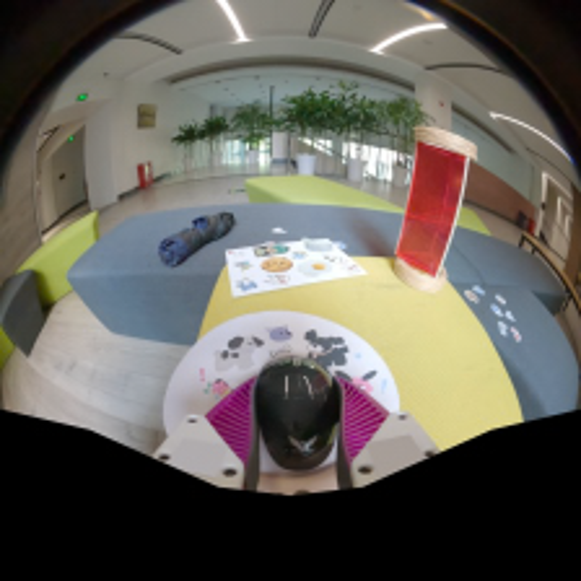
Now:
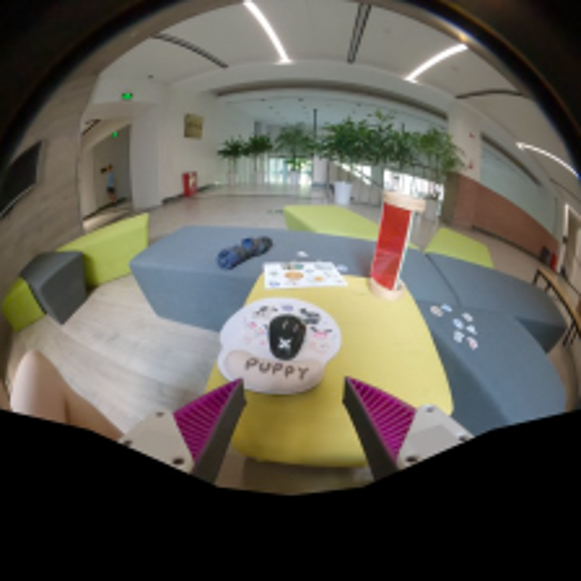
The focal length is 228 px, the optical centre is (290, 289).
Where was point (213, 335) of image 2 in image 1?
[177, 352]
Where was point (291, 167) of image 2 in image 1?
[249, 146]
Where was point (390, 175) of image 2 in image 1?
[352, 146]
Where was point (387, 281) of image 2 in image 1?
[429, 263]
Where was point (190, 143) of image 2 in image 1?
[144, 134]
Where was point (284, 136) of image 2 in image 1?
[240, 115]
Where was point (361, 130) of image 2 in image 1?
[324, 100]
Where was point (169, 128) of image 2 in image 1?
[122, 121]
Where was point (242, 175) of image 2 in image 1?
[198, 159]
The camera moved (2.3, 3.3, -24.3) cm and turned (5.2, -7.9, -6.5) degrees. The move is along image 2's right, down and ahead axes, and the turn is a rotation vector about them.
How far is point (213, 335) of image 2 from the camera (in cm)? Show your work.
In image 1: (177, 352)
Lens distortion: too large to triangulate
Depth ≈ 98.7 cm
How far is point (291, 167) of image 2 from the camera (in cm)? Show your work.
In image 1: (249, 146)
Lens distortion: too large to triangulate
Depth ≈ 556.4 cm
